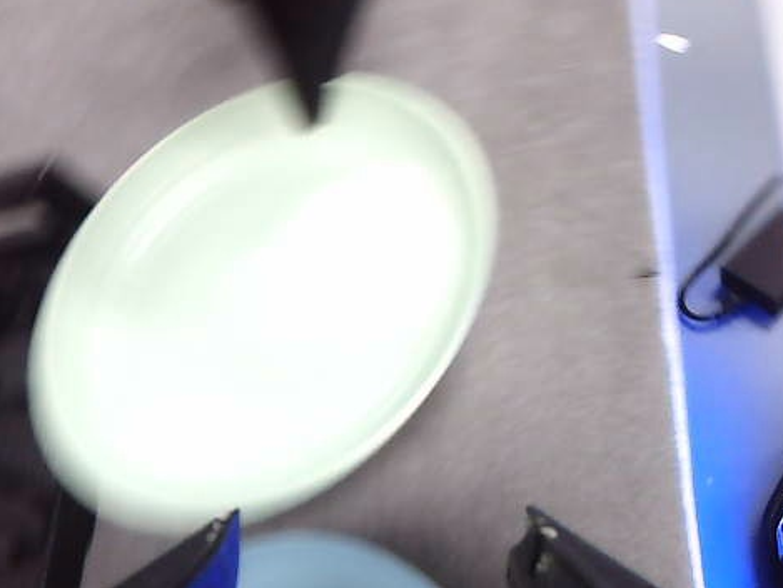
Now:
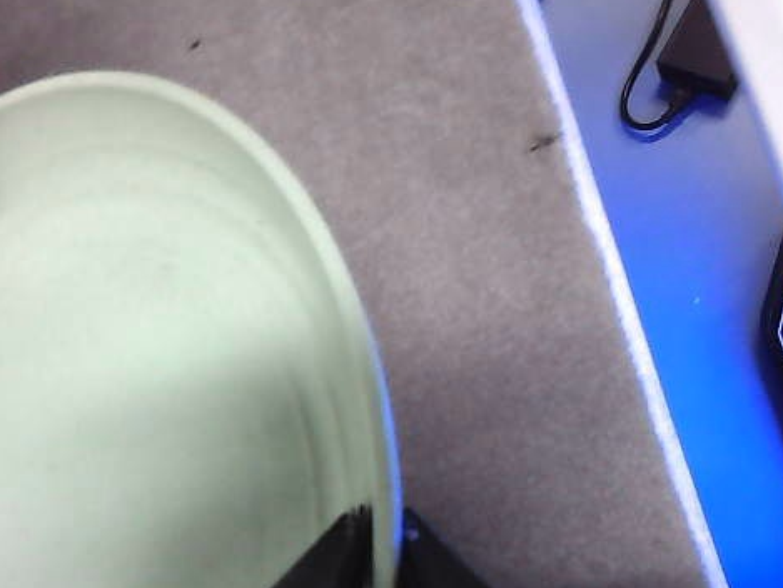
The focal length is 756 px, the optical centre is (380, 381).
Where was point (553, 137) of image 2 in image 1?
[651, 273]
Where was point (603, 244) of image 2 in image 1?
[673, 356]
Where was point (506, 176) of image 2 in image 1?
[612, 290]
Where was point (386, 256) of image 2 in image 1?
[504, 324]
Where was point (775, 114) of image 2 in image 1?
out of view
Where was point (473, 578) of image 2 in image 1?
on the gripper
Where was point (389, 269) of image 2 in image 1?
[504, 334]
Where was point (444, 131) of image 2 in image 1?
[572, 247]
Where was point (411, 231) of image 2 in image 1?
[528, 311]
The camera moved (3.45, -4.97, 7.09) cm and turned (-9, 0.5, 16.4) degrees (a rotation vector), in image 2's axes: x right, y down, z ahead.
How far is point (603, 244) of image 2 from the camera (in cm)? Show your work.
Same point in image 1: (673, 356)
Lens distortion: small
Without the rotation = (673, 356) rotated by (9, -0.5, -16.4) degrees = (637, 154)
Parallax in y = 154 − 244 = -90 px
Pixels from centre = 154 − 381 = -227 px
Depth = (focal length × move down − pixels from centre × move ahead) ÷ parallax = (756 × (-4.97) − (-227) × 7.09) ÷ (-90) = (-3757.32 − (-1609.43)) ÷ (-90) = -2147.89 ÷ (-90) = 23.9 cm
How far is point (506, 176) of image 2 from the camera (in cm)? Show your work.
Same point in image 1: (612, 290)
Lens distortion: small
Without the rotation = (612, 290) rotated by (9, -0.5, -16.4) degrees = (560, 104)
Parallax in y = 104 − 176 = -72 px
Pixels from centre = 104 − 381 = -277 px
Depth = (focal length × move down − pixels from centre × move ahead) ÷ parallax = (756 × (-4.97) − (-277) × 7.09) ÷ (-72) = (-3757.32 − (-1963.93)) ÷ (-72) = -1793.39 ÷ (-72) = 24.9 cm
